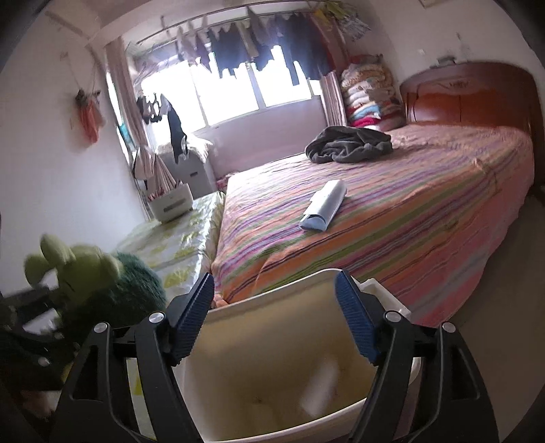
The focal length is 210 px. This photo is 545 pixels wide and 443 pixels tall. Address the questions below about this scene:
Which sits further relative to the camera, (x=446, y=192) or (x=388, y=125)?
(x=388, y=125)

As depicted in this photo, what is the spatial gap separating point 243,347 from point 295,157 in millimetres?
1306

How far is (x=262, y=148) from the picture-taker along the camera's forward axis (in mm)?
2653

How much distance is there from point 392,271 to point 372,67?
8.499ft

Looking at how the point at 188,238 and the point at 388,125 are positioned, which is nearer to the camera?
the point at 188,238

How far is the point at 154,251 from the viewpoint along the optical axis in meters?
0.55

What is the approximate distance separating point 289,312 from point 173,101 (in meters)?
2.96

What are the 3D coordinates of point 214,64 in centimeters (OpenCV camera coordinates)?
(-71.1, -188.3, 188.1)

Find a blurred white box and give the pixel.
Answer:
[318,385]

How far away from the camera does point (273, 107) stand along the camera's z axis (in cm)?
251.1

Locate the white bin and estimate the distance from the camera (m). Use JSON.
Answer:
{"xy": [272, 367], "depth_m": 0.221}

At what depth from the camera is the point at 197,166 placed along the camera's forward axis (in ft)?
6.65

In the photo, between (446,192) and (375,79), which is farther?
(375,79)

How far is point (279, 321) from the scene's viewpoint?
0.772 ft

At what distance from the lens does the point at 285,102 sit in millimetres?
2523

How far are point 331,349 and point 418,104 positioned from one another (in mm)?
2391

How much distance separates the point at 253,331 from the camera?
9.17 inches

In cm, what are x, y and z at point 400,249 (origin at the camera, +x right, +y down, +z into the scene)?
(23.1, 4.9, 33.0)

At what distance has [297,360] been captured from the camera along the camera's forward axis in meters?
0.22
